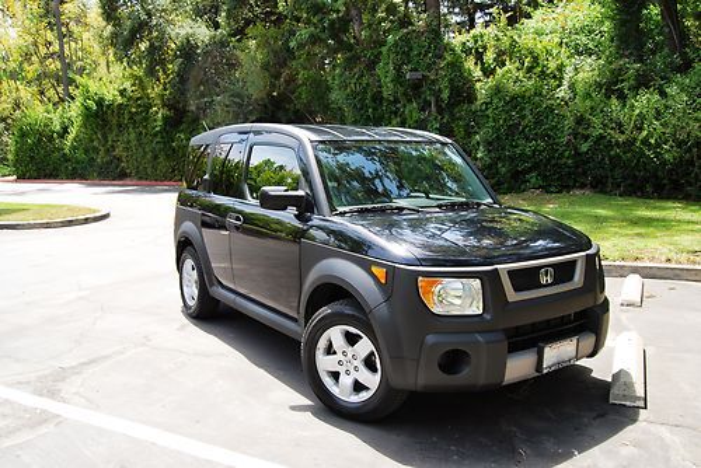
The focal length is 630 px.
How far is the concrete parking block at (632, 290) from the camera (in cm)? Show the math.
Opposite edges: (632, 273), (632, 307)
Real size ~ 34.7 cm
Size in pixels = 307 - 273 = 34 px
Depth = focal length * real size / size in pixels = 630 * 34.7 / 34 = 643.0 cm
